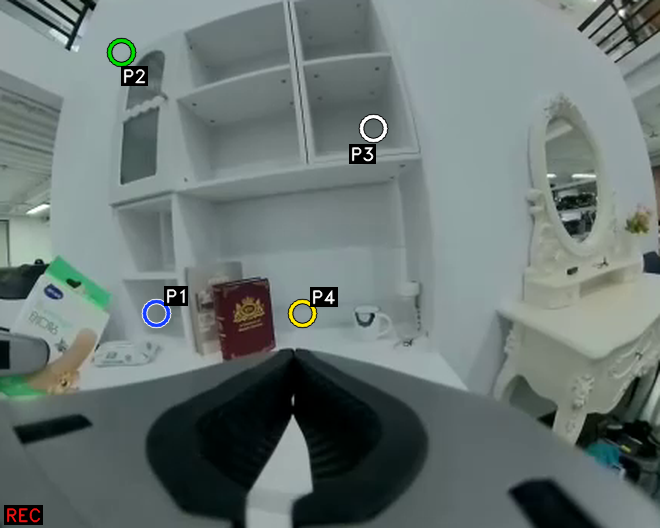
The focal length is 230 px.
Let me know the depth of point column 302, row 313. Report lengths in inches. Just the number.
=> 33.6
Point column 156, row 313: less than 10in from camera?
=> no
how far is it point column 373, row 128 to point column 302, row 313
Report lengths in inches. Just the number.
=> 28.9
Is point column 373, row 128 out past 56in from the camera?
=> no
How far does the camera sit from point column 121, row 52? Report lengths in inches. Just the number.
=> 27.1
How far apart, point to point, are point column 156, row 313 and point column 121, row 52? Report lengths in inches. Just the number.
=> 62.4
